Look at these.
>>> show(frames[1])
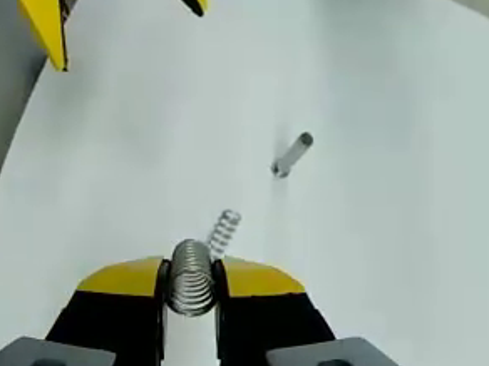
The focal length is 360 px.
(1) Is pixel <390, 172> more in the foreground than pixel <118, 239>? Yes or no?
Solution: No.
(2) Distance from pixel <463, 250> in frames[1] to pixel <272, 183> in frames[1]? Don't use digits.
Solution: Twenty-three centimetres.
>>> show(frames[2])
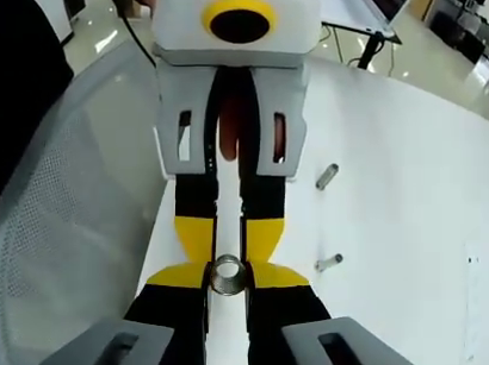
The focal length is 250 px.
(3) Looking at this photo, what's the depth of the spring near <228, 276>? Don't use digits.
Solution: Twelve centimetres.
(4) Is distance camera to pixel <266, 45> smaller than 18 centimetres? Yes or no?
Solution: Yes.
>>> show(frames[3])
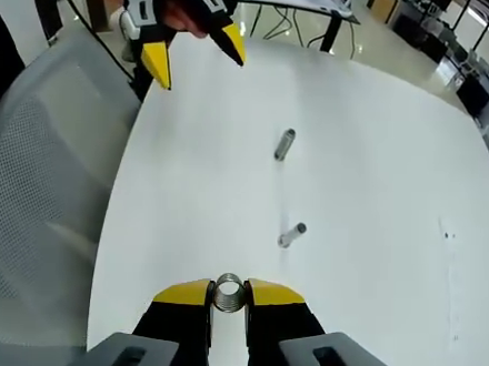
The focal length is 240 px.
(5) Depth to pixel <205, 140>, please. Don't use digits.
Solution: Thirty-four centimetres.
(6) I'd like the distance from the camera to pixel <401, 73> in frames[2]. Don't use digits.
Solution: Two hundred two centimetres.
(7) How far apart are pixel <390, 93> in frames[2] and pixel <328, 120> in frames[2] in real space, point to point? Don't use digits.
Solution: Twenty-five centimetres.
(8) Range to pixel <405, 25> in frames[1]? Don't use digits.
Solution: Forty-three centimetres.
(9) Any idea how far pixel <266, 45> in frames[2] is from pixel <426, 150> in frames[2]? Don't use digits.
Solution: Fifty-three centimetres.
